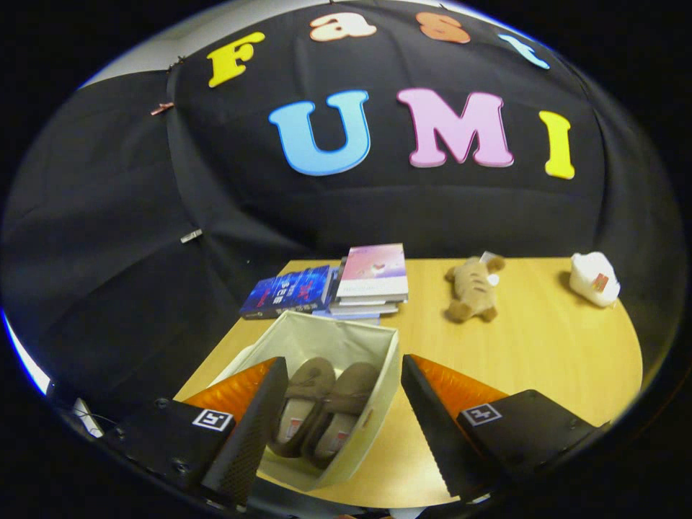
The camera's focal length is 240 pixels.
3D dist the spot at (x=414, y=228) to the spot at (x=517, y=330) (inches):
20
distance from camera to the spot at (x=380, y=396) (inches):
9
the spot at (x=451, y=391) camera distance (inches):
4
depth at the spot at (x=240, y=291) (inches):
42
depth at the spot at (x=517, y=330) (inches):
16
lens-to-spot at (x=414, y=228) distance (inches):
30
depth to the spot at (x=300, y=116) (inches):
24
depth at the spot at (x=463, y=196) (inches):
26
